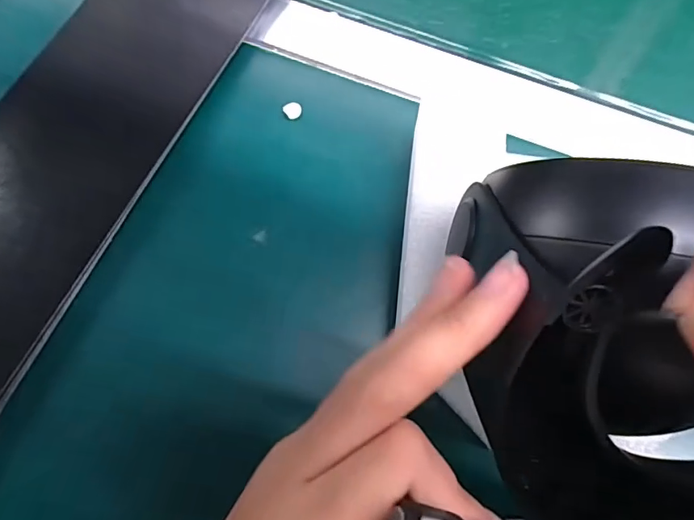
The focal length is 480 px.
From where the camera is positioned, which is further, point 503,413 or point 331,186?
point 331,186

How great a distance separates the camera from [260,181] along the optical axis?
274 millimetres

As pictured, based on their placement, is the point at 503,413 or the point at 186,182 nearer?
the point at 503,413

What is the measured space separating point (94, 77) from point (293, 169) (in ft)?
0.492

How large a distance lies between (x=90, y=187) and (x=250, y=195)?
0.129m

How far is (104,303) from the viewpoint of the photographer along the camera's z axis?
251 mm

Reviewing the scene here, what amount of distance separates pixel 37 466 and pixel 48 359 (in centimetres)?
4.9

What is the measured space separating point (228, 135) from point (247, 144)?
1.3cm

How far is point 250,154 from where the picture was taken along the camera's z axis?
0.279 meters

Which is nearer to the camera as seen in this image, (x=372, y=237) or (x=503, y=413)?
(x=503, y=413)

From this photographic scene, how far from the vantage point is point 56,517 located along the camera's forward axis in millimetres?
233

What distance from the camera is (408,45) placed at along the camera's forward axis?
0.311 meters

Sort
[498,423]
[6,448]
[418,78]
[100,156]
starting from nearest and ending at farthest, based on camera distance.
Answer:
[498,423] → [6,448] → [418,78] → [100,156]

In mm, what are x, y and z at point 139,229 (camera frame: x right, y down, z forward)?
(-111, -16, 262)

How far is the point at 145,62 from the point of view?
329 millimetres

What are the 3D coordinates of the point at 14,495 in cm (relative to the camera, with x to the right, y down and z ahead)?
(-15.2, 10.8, 22.6)

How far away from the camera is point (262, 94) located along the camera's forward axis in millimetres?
291

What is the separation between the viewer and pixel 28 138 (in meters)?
0.292

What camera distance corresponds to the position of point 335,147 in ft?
0.921

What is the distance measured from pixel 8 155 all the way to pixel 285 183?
160 mm

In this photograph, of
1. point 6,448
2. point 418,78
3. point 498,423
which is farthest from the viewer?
point 418,78

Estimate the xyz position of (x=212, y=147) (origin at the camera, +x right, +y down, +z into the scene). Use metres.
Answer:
(-0.077, -0.065, 0.279)

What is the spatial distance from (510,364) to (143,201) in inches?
8.48
